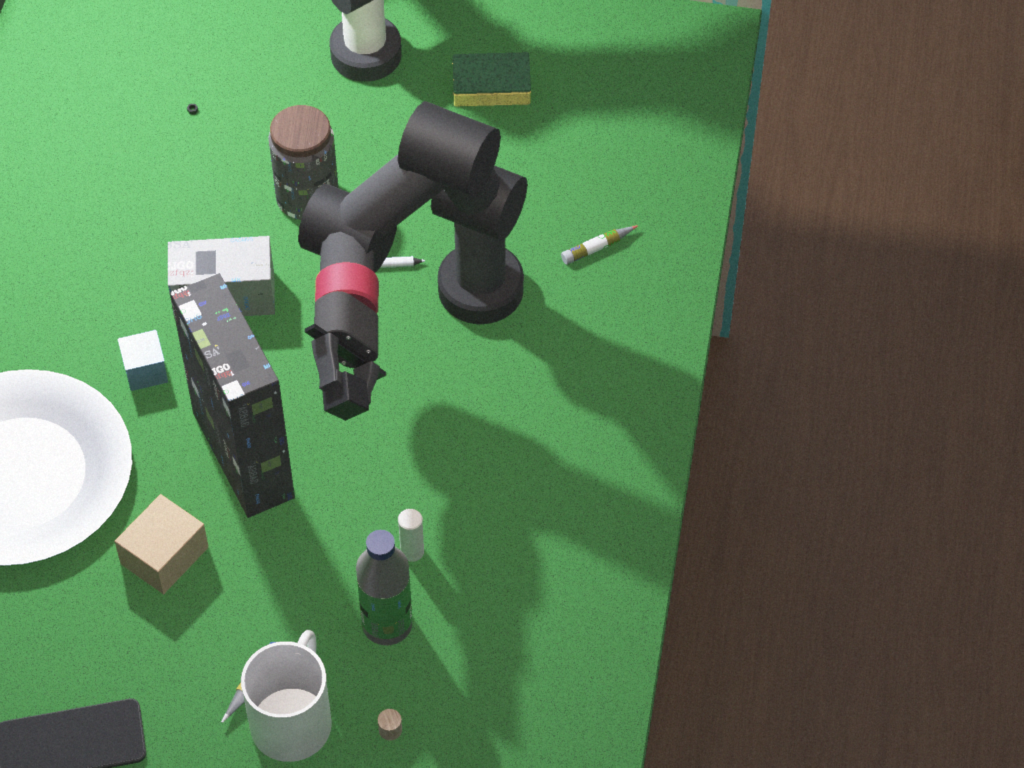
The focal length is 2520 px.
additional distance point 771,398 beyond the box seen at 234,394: 1.19 meters
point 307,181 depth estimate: 3.04 meters
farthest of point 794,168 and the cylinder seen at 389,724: point 794,168
